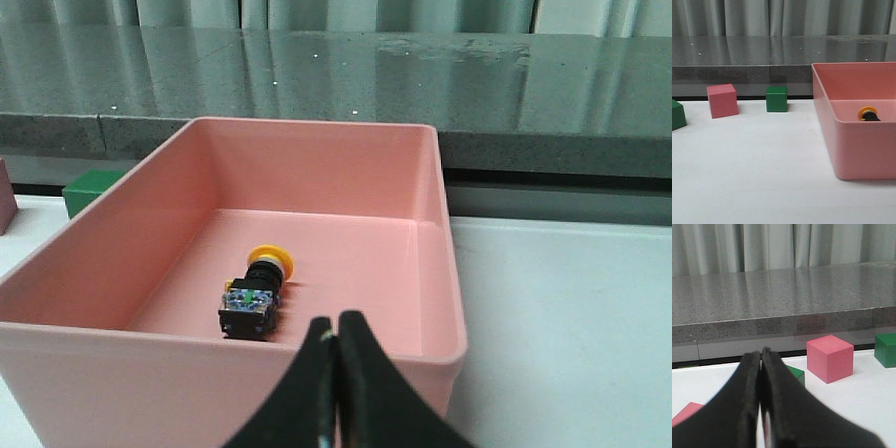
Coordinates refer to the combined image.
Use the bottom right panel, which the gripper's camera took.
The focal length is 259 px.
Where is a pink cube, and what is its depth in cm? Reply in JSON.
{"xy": [830, 358], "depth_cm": 45.0}
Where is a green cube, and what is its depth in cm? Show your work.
Position in the image: (893, 349)
Opposite edges: (893, 333), (893, 367)
Size in the image = 367 − 333 = 34 px
True size ≈ 6.6 cm
Depth = focal length × true size / size in the image = 259 × 6.6 / 34 = 50.3 cm
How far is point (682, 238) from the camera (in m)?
1.119
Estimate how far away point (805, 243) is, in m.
1.122
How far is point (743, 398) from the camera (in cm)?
7.7
